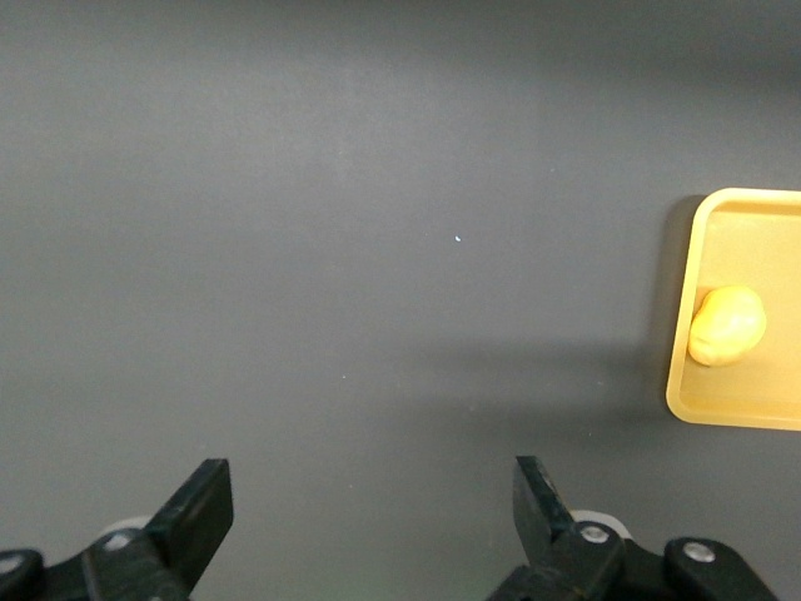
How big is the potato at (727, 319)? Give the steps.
Physical span ≈ 8.4 cm
Opposite edges: (727, 287), (727, 364)
Span in pixels = 364 - 287 = 77 px
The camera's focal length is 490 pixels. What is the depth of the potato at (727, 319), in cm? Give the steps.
Distance = focal length * physical span / span in pixels = 490 * 8.4 / 77 = 53.5 cm
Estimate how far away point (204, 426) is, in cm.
61.4
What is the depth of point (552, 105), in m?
0.529
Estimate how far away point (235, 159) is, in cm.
55.6
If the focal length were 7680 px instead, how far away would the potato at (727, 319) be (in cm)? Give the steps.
Distance = focal length * physical span / span in pixels = 7680 * 8.4 / 77 = 837.8 cm
